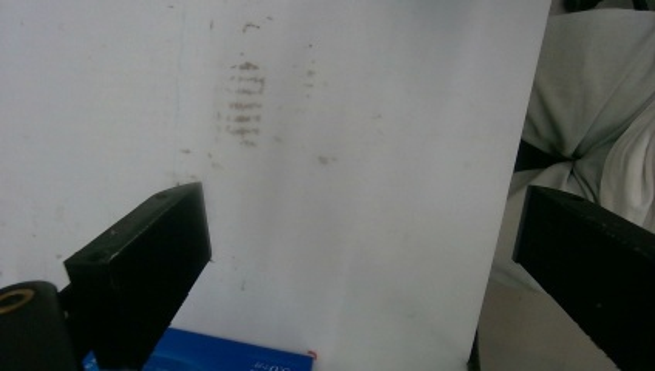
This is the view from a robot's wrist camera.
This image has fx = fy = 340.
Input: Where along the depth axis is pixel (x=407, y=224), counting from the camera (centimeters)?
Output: 29.7 cm
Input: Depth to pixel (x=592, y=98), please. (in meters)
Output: 0.376 m
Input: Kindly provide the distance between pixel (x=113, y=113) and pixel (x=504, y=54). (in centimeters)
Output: 34.5 cm
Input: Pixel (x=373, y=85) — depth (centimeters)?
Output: 28.4 cm
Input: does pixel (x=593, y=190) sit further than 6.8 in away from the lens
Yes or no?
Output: yes
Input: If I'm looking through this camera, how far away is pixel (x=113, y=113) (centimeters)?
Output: 30.5 cm
